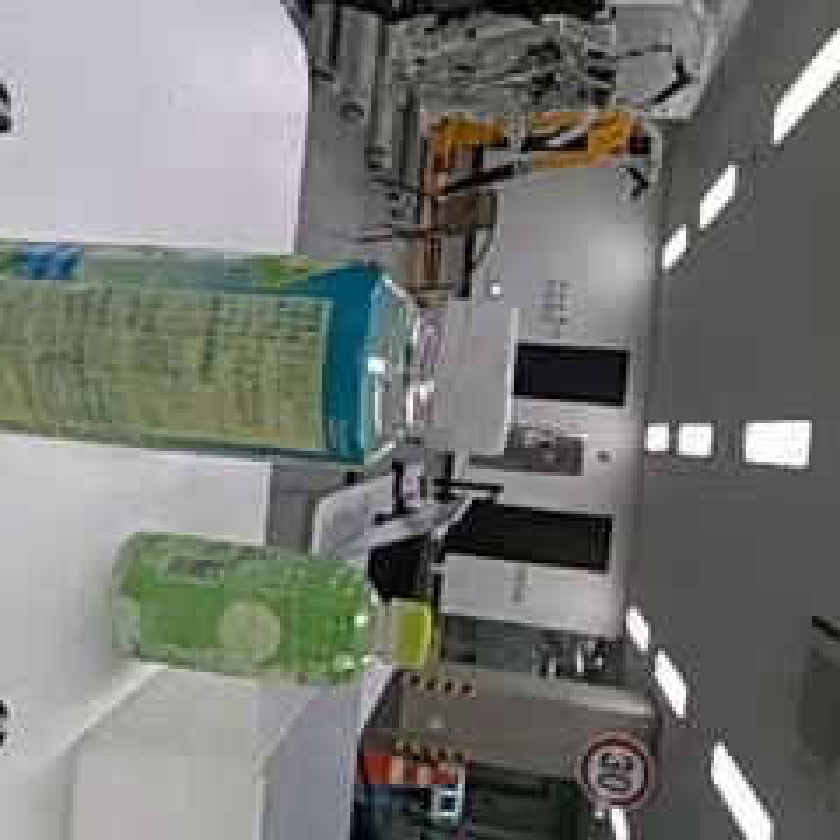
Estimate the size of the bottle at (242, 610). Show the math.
True size ≈ 15.8 cm
Endpoints: (110, 590), (431, 639)
Size in pixels = √((431 − 110)² + (639 − 590)²) = 325 px
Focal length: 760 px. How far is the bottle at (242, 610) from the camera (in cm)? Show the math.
Distance = focal length × true size / size in pixels = 760 × 15.8 / 325 = 36.9 cm
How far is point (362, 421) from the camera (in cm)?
18.4
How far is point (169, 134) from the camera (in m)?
0.376
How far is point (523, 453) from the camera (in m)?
8.719
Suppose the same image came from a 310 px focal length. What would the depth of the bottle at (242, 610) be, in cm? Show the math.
Distance = focal length × true size / size in pixels = 310 × 15.8 / 325 = 15.1 cm
